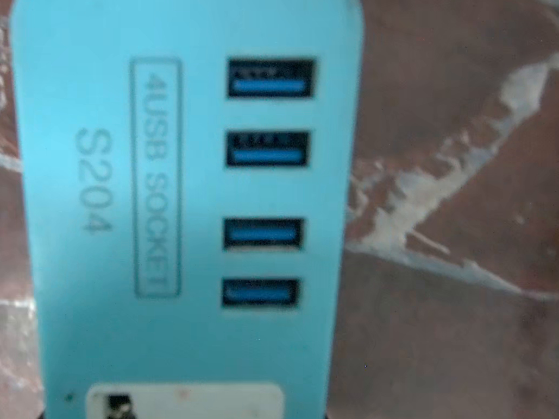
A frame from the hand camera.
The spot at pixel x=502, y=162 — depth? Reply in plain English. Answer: The distance from the camera to the spot at pixel x=502, y=162 is 107 mm.
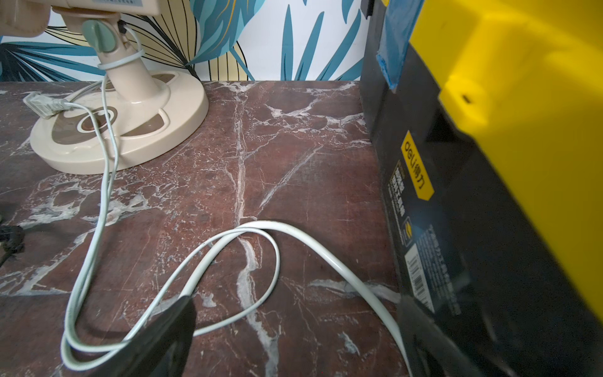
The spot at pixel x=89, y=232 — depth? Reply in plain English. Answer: The distance from the camera to the spot at pixel x=89, y=232 is 203 mm.
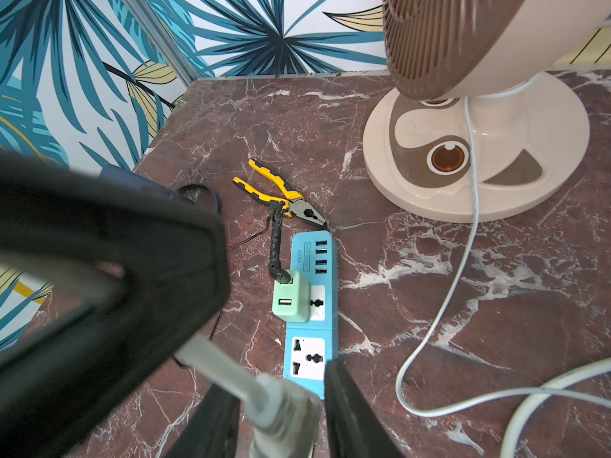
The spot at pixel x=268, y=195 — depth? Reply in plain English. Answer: The distance from the camera to the spot at pixel x=268, y=195 is 393 mm.
